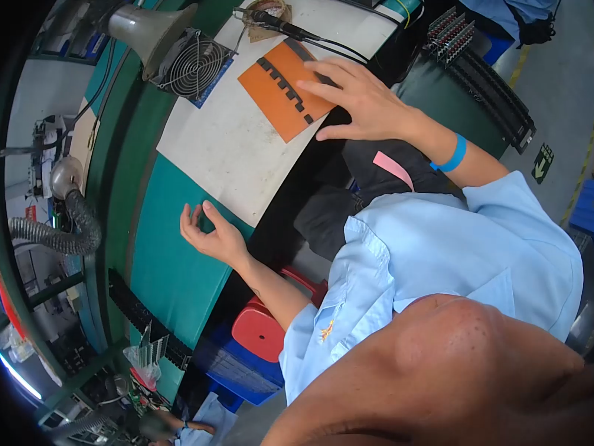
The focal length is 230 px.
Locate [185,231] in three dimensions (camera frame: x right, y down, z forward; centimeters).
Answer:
(-19.9, 1.5, 37.3)

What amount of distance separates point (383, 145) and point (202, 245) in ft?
1.448

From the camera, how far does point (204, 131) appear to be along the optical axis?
40.1 centimetres

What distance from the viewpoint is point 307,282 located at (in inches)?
44.34

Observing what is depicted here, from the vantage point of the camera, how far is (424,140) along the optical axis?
0.889ft

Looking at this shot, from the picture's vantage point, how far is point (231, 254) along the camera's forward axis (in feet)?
1.278

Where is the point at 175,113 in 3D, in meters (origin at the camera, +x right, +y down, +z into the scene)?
(-0.277, -0.237, 0.411)

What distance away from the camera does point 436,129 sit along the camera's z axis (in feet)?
0.852

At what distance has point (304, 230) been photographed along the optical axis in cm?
63.4

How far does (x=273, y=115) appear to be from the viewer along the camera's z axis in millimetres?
359

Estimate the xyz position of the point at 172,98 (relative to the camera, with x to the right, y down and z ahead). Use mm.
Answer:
(-289, -274, 403)

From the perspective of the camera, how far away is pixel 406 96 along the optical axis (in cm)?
51.4

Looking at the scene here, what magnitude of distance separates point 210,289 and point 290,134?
0.376 m

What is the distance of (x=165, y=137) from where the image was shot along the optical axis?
429 mm
